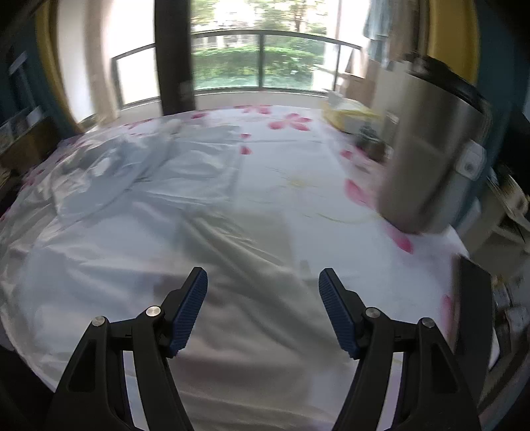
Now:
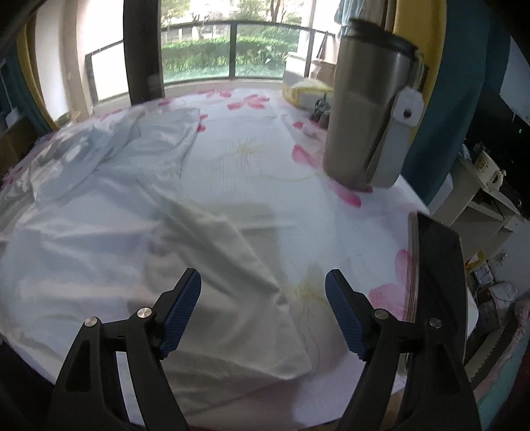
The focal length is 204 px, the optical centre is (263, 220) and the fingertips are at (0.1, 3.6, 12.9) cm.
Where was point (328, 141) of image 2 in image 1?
[386, 181]
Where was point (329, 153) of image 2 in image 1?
[386, 194]
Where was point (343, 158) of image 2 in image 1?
[401, 203]
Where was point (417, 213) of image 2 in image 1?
[460, 256]
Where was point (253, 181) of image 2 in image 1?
[310, 221]
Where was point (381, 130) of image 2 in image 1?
[442, 179]
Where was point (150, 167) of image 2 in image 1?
[195, 196]
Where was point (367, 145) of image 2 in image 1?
[425, 191]
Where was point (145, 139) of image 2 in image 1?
[185, 160]
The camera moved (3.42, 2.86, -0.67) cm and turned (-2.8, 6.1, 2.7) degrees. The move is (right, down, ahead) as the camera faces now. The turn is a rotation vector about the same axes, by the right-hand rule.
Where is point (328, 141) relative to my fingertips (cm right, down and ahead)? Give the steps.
Same point in image 1: (386, 181)
Lens distortion: too large to triangulate
Depth ≈ 19.1 cm
Right of the camera ≈ 6.7 cm
Down from the camera ≈ -8.1 cm
From the fingertips = (right, down, depth) - fingertips = (6.7, -8.1, 19.1) - (0.1, 3.6, 12.9) = (6.6, -11.7, 6.2) cm
Between the fingers? no
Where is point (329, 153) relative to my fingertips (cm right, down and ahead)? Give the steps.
Same point in image 1: (386, 194)
Lens distortion: too large to triangulate
Depth ≈ 19.6 cm
Right of the camera ≈ 6.8 cm
Down from the camera ≈ -6.9 cm
From the fingertips = (right, down, depth) - fingertips = (6.8, -6.9, 19.6) - (0.1, 3.6, 12.9) = (6.7, -10.5, 6.7) cm
Between the fingers? no
